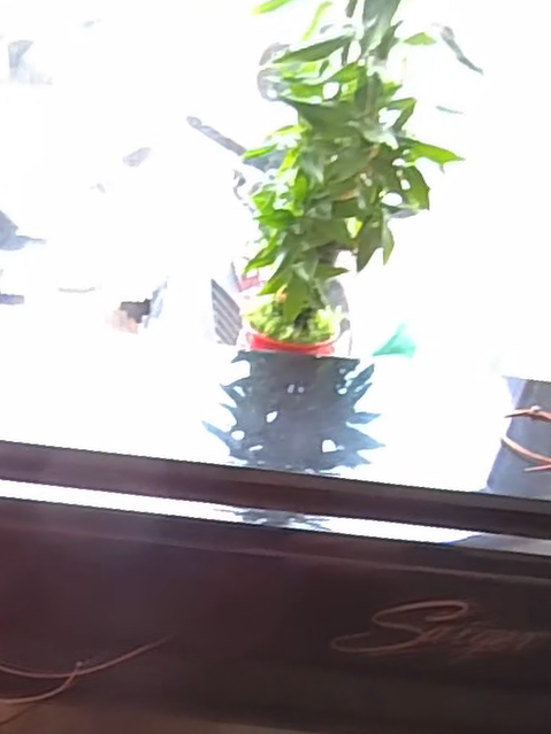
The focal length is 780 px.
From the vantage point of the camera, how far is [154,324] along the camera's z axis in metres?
1.392

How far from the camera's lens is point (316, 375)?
2.661 ft

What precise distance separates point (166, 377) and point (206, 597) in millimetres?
310

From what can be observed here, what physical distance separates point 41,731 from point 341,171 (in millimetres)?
1072

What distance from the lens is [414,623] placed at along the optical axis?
47.1 cm

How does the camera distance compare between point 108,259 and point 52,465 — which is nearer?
point 52,465

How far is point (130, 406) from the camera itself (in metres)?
0.867

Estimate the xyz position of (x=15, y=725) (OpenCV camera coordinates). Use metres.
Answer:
(-0.433, 0.597, 1.220)

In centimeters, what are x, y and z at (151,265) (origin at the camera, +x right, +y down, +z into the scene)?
(-24.7, -19.6, 154.3)

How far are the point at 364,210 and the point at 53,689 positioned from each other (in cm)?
45.3

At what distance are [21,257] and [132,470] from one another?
1130mm

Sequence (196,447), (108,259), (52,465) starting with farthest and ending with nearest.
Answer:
(108,259) → (196,447) → (52,465)

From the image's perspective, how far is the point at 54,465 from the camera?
0.476 m

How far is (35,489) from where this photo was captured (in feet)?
1.498

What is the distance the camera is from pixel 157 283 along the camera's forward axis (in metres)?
1.438

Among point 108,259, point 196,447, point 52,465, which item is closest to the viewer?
point 52,465

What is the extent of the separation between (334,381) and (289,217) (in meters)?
0.213

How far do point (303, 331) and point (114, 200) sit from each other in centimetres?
112.9

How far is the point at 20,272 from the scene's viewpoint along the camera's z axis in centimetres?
152.7

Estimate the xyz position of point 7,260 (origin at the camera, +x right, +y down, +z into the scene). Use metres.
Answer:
(-0.517, -0.205, 1.489)

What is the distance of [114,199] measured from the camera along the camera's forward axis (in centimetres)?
174.0
